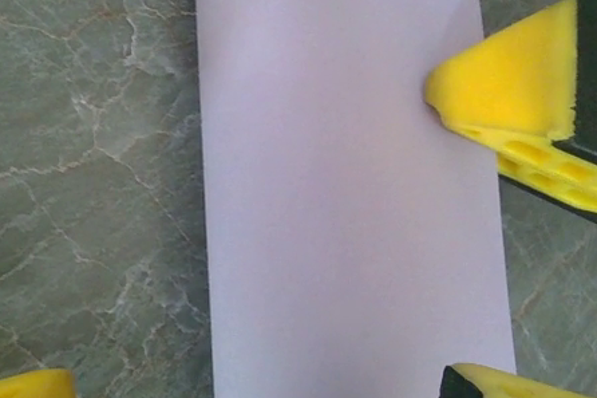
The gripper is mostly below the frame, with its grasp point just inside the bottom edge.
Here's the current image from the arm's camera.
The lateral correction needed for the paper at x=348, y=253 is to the right.
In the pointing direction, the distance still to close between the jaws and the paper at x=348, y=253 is 5.1 centimetres.
